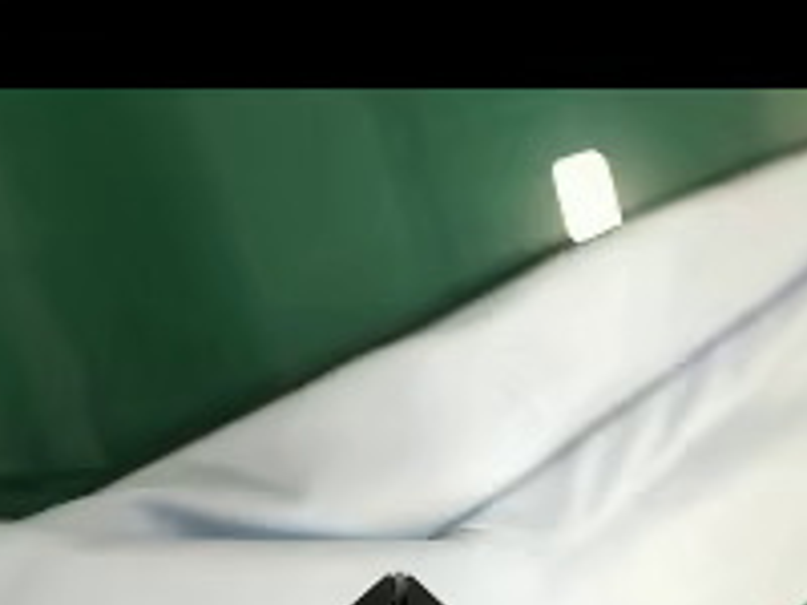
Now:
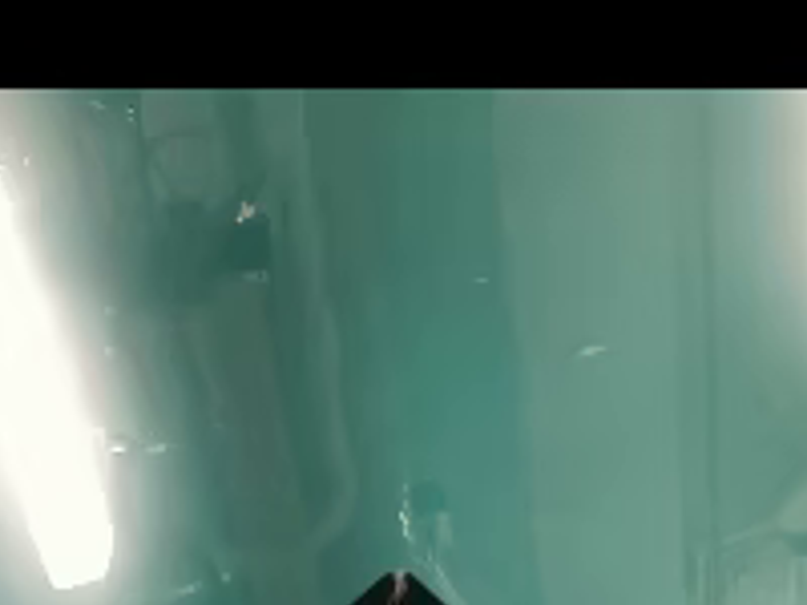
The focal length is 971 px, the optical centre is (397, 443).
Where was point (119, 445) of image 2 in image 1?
out of view
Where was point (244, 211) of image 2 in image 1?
out of view
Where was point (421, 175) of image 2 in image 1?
out of view
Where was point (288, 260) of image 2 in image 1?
out of view
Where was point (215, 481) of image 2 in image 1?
out of view
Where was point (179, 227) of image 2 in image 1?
out of view
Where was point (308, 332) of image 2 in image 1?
out of view
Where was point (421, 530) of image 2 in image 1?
out of view
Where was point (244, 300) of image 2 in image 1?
out of view
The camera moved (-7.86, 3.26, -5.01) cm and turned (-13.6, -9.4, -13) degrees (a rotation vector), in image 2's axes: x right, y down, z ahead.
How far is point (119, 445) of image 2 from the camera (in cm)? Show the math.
In image 1: out of view, so can't triangulate
Depth ≈ 33.7 cm
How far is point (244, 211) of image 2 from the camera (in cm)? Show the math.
In image 1: out of view, so can't triangulate
Depth ≈ 31.9 cm
